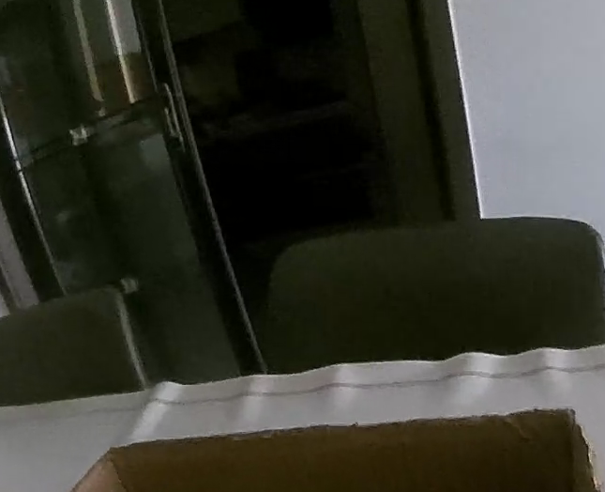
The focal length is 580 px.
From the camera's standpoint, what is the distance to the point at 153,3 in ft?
4.82

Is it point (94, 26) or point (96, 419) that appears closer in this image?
point (96, 419)

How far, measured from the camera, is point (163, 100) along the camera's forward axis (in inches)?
61.05

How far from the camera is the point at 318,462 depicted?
237 millimetres

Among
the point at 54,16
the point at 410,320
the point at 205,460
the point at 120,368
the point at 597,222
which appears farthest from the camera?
the point at 54,16

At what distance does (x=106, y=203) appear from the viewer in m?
1.75

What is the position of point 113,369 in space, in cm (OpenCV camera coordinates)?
(-25.5, 14.6, 73.1)

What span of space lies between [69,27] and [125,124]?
38.0 centimetres

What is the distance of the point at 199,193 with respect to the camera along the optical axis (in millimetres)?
1626

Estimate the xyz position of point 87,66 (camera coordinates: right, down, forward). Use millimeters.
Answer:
(-656, -571, 1612)

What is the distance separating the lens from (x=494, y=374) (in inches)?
19.46

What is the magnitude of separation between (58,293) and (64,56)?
78.9 cm

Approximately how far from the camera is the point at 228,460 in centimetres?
25.0

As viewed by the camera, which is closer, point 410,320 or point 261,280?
point 410,320

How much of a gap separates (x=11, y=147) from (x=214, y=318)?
92.4 cm

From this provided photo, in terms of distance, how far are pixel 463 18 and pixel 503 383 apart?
94.5cm

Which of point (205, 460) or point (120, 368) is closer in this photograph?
point (205, 460)

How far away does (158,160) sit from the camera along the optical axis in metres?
1.64

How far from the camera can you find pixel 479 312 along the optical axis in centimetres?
55.0

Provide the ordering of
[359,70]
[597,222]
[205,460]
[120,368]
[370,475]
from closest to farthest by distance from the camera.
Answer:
[370,475]
[205,460]
[120,368]
[597,222]
[359,70]

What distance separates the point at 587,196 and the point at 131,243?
1304 millimetres

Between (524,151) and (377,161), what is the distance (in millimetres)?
419

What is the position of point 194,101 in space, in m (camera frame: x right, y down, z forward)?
(-0.311, -0.413, 1.584)
